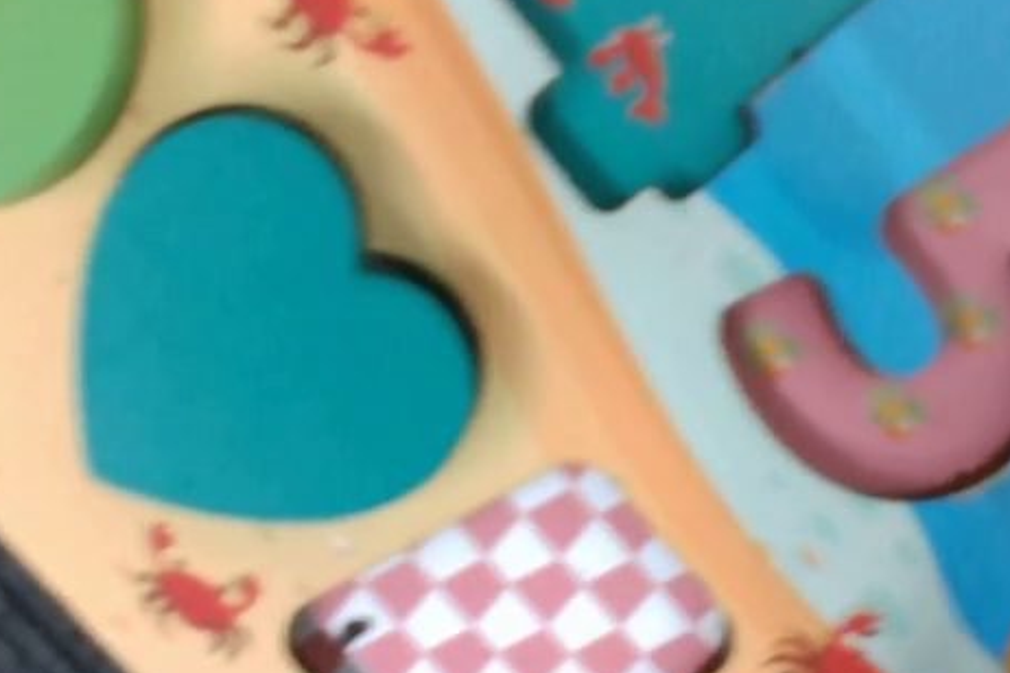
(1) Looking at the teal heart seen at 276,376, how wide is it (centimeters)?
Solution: About 3.2 cm.
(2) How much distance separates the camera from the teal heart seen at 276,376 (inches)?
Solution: Looks like 4.5 in.
